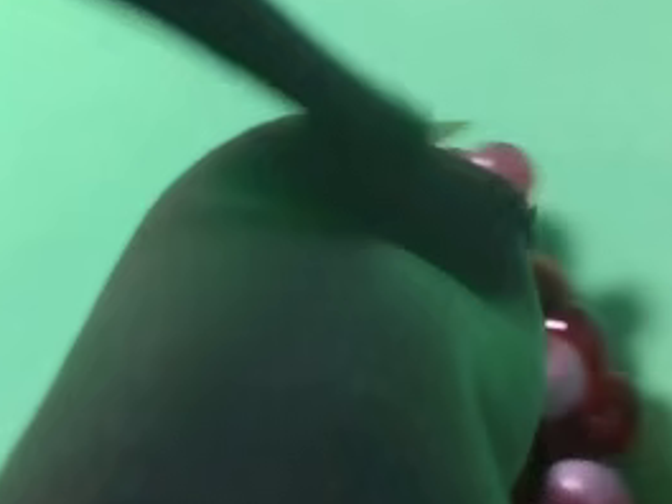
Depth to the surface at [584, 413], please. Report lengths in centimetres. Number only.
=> 33.8
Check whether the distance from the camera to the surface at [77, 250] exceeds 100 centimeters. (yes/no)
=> no
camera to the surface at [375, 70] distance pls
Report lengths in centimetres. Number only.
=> 48.0
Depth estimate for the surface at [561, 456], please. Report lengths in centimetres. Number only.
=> 33.9
